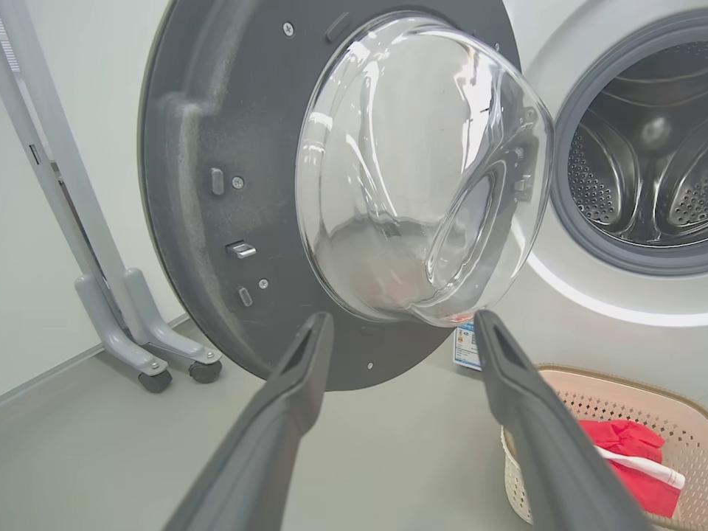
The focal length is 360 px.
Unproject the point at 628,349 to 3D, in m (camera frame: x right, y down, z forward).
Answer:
(0.441, 0.134, 0.517)

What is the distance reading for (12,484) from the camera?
0.49 m

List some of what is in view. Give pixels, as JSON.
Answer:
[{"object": "grey wheeled frame leg", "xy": [116, 310]}, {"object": "cream basket", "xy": [692, 449]}, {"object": "washing machine door", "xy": [220, 147]}]

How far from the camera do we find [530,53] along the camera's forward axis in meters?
0.46

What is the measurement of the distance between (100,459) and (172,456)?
9.7 centimetres

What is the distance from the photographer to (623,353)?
0.52 meters

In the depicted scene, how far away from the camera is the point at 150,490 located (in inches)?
19.89

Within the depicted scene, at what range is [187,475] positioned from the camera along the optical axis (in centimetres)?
53.0

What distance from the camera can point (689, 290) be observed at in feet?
1.48

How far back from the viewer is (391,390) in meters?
0.70

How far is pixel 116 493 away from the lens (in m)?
0.50

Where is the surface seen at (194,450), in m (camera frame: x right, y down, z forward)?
(-0.244, 0.286, 0.565)
